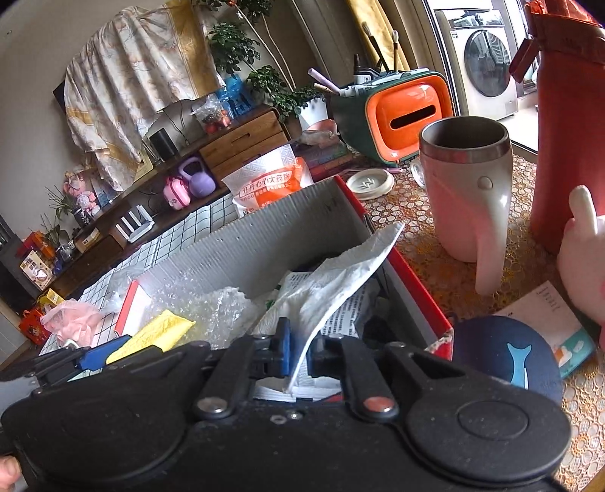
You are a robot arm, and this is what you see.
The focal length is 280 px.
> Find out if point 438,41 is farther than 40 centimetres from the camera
Yep
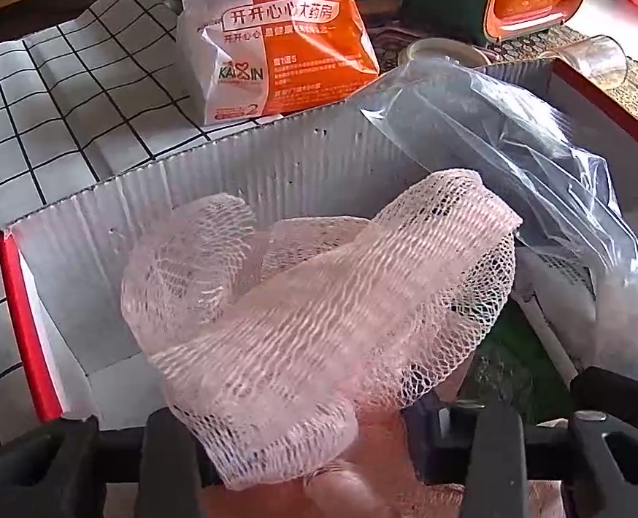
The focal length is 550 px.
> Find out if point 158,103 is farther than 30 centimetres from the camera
Yep
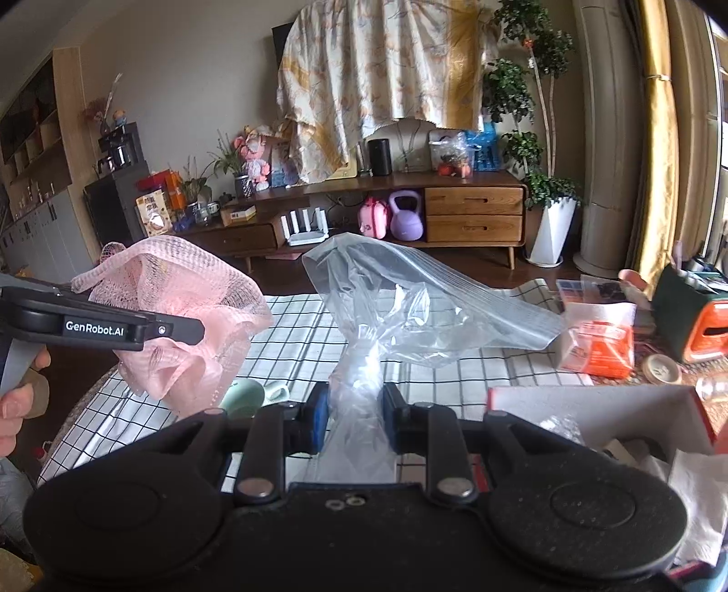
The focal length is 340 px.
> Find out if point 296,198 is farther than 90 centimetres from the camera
Yep
